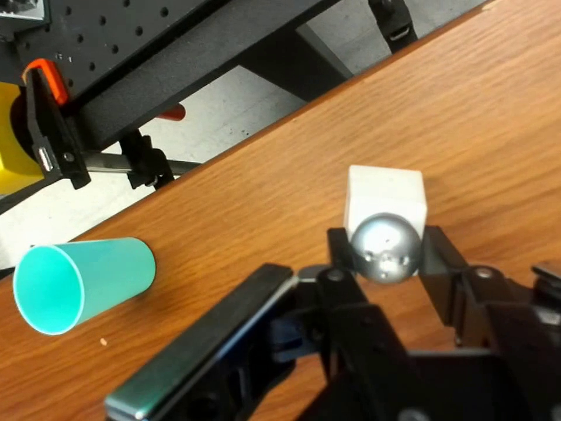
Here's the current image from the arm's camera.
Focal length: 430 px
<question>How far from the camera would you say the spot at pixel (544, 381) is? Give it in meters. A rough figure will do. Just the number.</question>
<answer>0.07</answer>
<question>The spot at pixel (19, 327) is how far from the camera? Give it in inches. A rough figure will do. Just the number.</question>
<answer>14</answer>
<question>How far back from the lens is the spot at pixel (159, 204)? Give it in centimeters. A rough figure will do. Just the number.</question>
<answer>30</answer>
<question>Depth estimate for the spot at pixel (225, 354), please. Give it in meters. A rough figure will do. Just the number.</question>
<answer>0.09</answer>
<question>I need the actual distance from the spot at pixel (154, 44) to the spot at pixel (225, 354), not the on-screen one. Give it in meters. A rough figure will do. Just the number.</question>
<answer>0.30</answer>
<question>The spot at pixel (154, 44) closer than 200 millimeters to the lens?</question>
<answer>no</answer>
